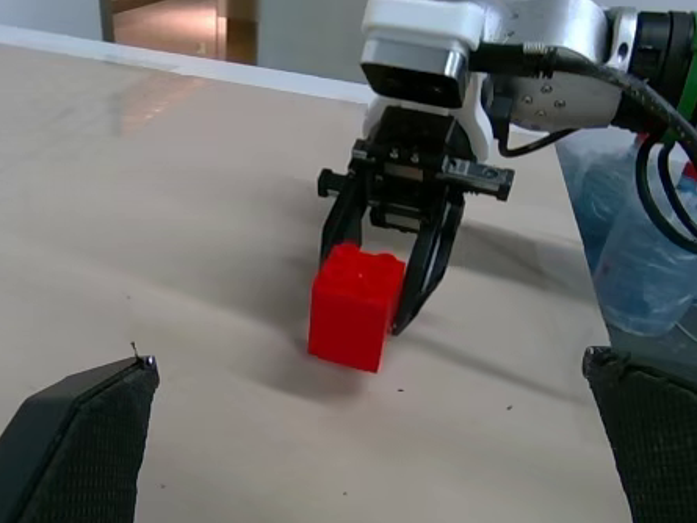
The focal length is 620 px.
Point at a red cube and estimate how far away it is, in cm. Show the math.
Pixel: (357, 304)
Endpoints: (336, 362), (367, 251)
Size in the image = √((367 − 336)² + (362 − 251)²) = 115 px
Real size ≈ 5.0 cm
Distance = focal length × real size ÷ size in the image = 620 × 5.0 ÷ 115 = 27.0 cm
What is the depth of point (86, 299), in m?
0.298
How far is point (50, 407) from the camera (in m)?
0.075
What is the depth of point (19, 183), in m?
0.396
